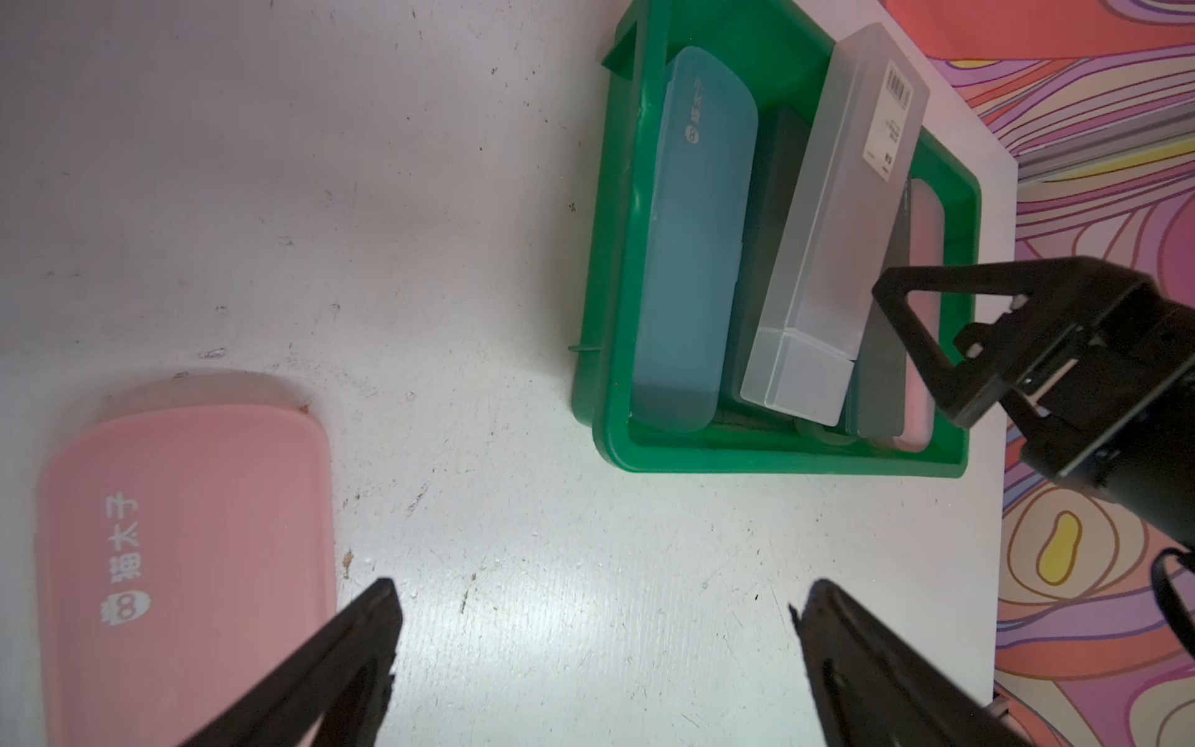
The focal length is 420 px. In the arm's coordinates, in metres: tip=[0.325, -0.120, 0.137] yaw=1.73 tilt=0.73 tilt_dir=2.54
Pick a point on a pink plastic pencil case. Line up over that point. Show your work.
Pink plastic pencil case: at (188, 577)
Going straight down, the gripper lands at: (464, 487)
Error right in the picture ≈ -0.094 m
Error up in the picture ≈ -0.014 m
Picture right, in the arm's axes = (cos(yaw), sin(yaw)) = (cos(1.73), sin(1.73)) = (-0.159, 0.987)
Picture up, in the arm's axes = (-sin(yaw), cos(yaw)) = (-0.987, -0.159)
Move = error right × picture right + error up × picture up = -0.094 × (-0.159, 0.987) + (-0.014) × (-0.987, -0.159) = (0.029, -0.091) m
Target = tip + move = (0.325, -0.120) + (0.029, -0.091) = (0.354, -0.211) m
Distance to move = √(0.029² + (-0.091)²) = 0.096 m
Lined up before the move (within 0.02 m)? 0.096 ≥ 0.02, so no
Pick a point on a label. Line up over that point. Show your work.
Label: at (894, 102)
Going straight down, the gripper lands at: (464, 487)
Error right in the picture ≈ 0.242 m
Error up in the picture ≈ 0.210 m
Picture right, in the arm's axes = (cos(yaw), sin(yaw)) = (cos(1.73), sin(1.73)) = (-0.159, 0.987)
Picture up, in the arm's axes = (-sin(yaw), cos(yaw)) = (-0.987, -0.159)
Move = error right × picture right + error up × picture up = 0.242 × (-0.159, 0.987) + 0.210 × (-0.987, -0.159) = (-0.246, 0.205) m
Target = tip + move = (0.325, -0.120) + (-0.246, 0.205) = (0.079, 0.085) m
Distance to move = √((-0.246)² + 0.205²) = 0.320 m
Lined up before the move (within 0.02 m)? 0.320 ≥ 0.02, so no
